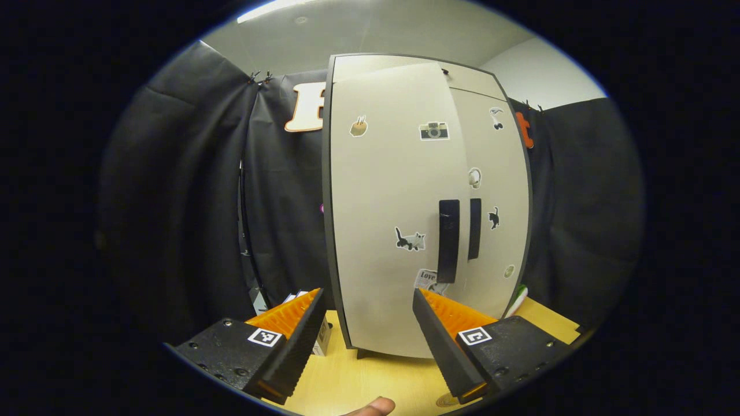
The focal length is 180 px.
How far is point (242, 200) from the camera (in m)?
0.639
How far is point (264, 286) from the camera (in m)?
0.675
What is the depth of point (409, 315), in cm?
32.8
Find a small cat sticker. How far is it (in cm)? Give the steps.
Pixel: (412, 241)
Opposite edges: (396, 237), (424, 244)
Apparent size = √((424 - 396)² + (244 - 237)²) = 29 px
Physical size ≈ 5.2 cm
Distance = focal length · physical size / apparent size = 180 · 5.2 / 29 = 32.3 cm
